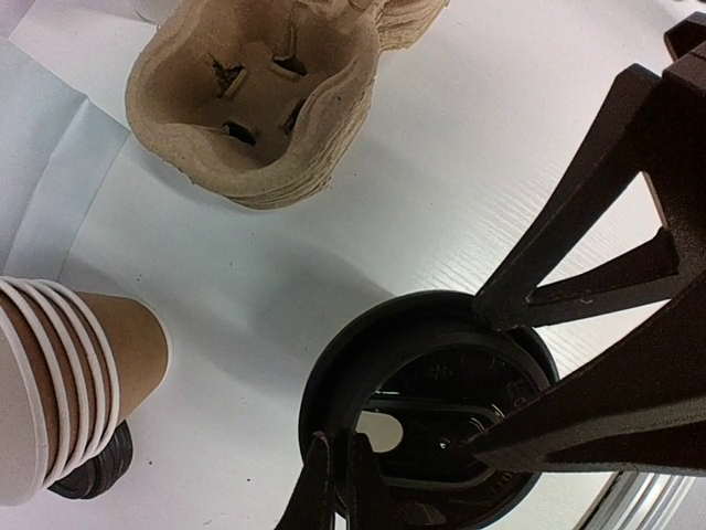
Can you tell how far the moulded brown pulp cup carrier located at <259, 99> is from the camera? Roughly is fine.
Around 18 centimeters
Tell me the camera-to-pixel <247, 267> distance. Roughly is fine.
Around 23 centimeters
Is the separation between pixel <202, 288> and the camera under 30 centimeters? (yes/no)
Yes
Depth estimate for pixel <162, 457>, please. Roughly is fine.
Around 22 centimeters
